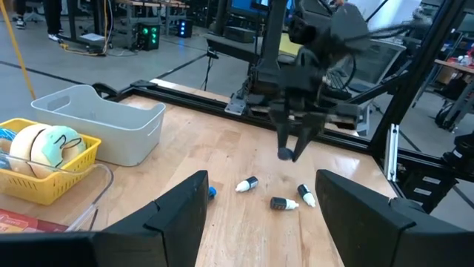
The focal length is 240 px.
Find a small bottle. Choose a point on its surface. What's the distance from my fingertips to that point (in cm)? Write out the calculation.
Where the fingertips would meet: at (261, 177), depth ≈ 11.0 cm
Small bottle: at (249, 182), depth ≈ 44.5 cm
Ahead = object depth - fingertip depth = 44.5 - 11.0 = 33.5 cm
Right of the fingertips ≈ 0.9 cm
Down from the fingertips ≈ 6.8 cm
Distance = √(ahead² + right² + down²) = √(33.5² + 0.9² + 6.8²) = 34.2 cm
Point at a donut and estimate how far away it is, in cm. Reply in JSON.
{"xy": [58, 144], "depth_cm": 32.9}
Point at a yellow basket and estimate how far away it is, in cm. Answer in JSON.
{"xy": [40, 191], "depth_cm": 31.2}
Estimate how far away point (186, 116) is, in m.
0.657
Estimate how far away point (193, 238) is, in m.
0.083
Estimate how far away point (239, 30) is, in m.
1.093
